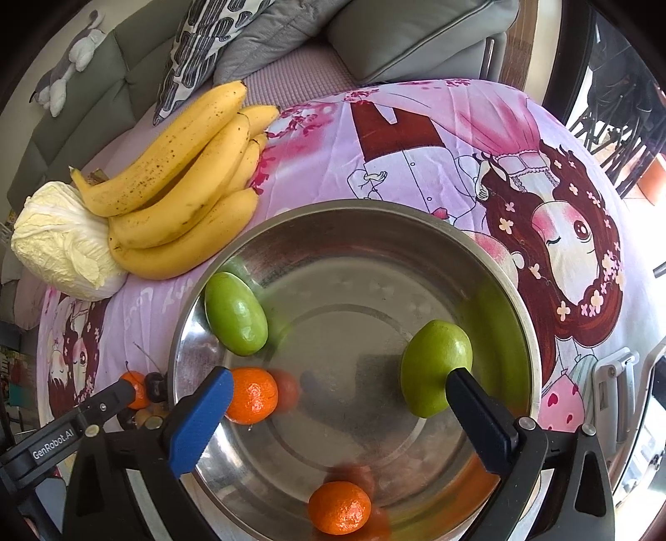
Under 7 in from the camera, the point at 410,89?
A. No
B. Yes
A

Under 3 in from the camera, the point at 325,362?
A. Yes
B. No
B

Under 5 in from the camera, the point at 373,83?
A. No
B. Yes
A

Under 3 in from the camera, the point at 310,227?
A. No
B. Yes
A

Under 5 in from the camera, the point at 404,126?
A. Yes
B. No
B

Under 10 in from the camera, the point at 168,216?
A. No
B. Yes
B

